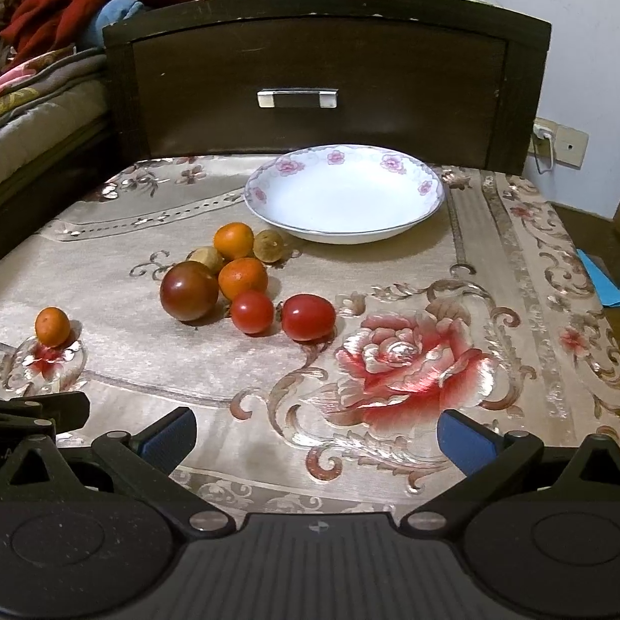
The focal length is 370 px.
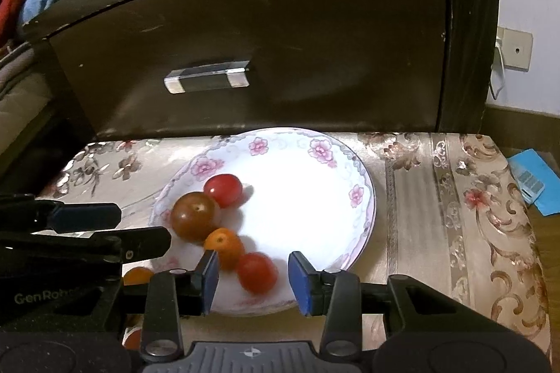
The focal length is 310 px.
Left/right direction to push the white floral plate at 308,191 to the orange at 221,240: left.
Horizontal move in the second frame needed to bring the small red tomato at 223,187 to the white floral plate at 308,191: right.
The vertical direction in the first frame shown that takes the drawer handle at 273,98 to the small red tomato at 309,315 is down.
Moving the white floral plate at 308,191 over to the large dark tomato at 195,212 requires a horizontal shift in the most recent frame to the left.
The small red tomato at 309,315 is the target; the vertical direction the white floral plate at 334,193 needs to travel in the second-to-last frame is down.
